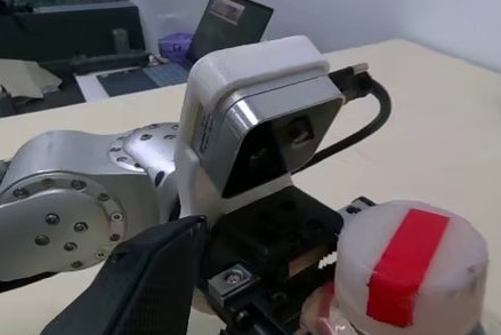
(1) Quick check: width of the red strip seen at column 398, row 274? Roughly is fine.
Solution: about 12 mm
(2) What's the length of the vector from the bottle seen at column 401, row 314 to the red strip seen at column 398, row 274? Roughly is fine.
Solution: about 9 mm
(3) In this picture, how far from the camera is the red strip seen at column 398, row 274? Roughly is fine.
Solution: about 103 mm
